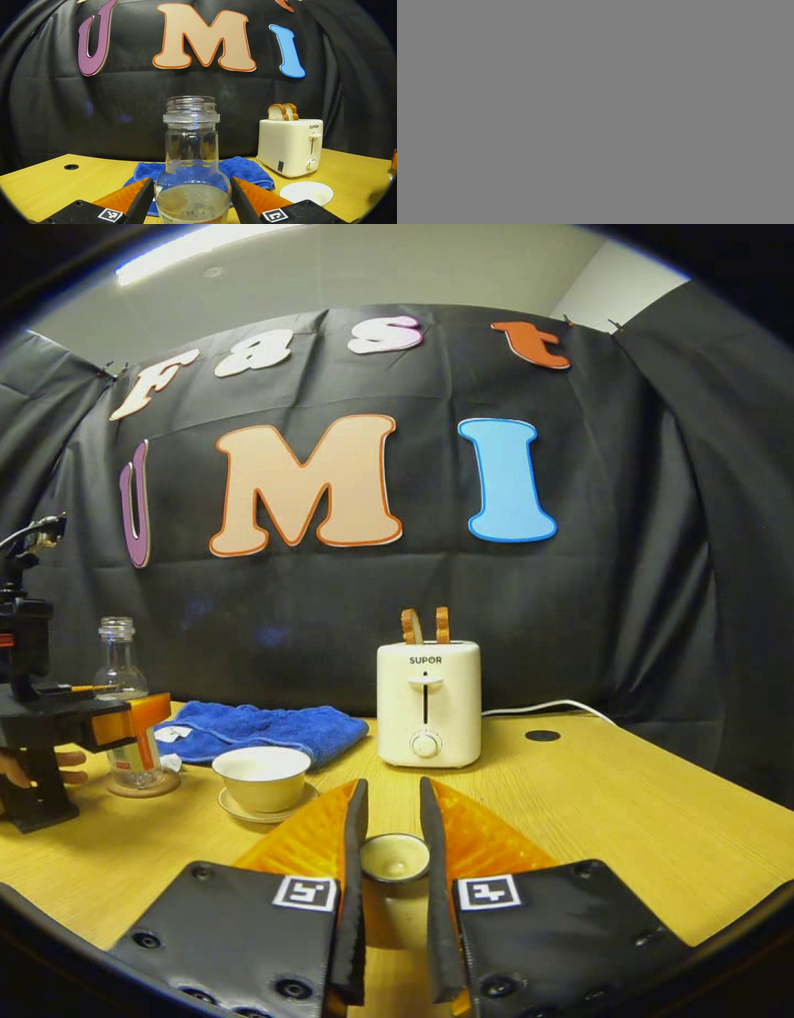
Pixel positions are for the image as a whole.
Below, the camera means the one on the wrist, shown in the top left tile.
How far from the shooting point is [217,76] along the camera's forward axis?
442 mm

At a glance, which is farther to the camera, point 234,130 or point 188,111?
point 234,130

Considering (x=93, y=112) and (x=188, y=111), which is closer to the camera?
(x=188, y=111)

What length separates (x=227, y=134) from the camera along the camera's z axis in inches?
18.11

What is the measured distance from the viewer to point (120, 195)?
0.294 feet

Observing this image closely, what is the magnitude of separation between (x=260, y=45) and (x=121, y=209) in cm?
63.7

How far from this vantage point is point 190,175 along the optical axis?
9.5 cm

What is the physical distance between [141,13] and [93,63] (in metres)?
0.262

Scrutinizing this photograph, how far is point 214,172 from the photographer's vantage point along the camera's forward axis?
4.06 inches

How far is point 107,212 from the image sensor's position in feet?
0.184

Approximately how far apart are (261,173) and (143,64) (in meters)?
0.461

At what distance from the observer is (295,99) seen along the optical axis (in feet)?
1.611

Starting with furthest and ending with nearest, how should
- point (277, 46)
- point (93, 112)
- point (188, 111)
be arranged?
point (277, 46)
point (93, 112)
point (188, 111)

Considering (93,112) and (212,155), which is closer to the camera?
(212,155)

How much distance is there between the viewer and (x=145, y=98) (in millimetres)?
416

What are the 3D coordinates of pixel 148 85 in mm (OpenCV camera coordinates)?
(-150, -93, 413)

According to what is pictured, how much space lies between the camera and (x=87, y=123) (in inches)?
15.62

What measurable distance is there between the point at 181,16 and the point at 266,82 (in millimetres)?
412

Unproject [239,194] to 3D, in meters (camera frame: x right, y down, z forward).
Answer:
(0.037, 0.082, 0.105)

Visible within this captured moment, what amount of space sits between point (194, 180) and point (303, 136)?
0.955 feet

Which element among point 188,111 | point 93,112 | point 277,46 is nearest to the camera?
point 188,111

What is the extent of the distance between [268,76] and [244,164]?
0.376m

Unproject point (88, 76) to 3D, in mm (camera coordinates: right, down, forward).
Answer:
(-373, -141, 379)
